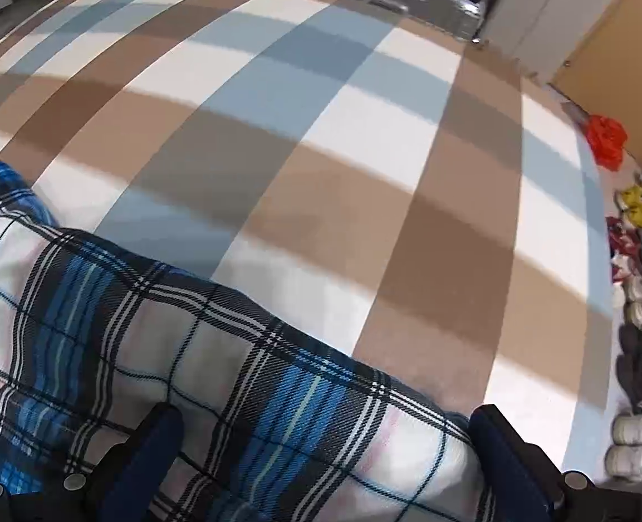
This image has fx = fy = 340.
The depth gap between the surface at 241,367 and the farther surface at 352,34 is 0.120 metres.
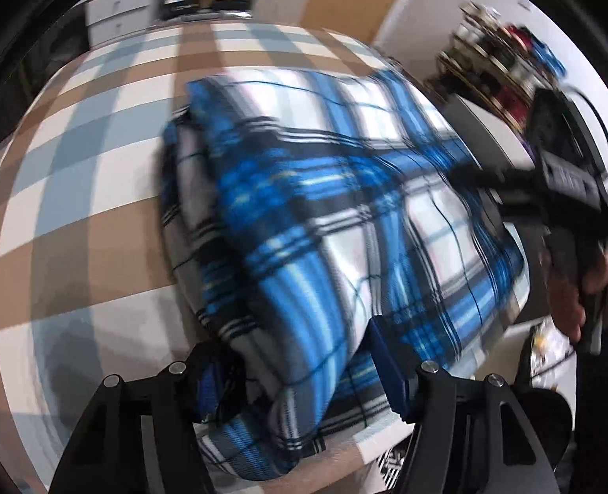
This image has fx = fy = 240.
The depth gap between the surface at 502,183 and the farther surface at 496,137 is 0.161 metres.
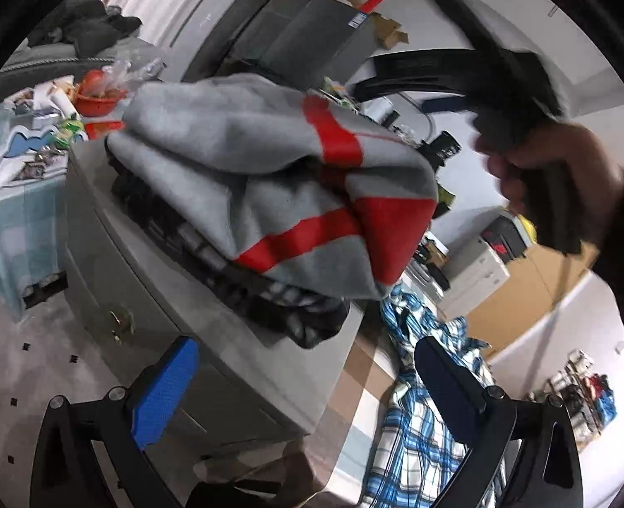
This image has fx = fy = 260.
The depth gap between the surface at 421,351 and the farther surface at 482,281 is 1.263 metres.
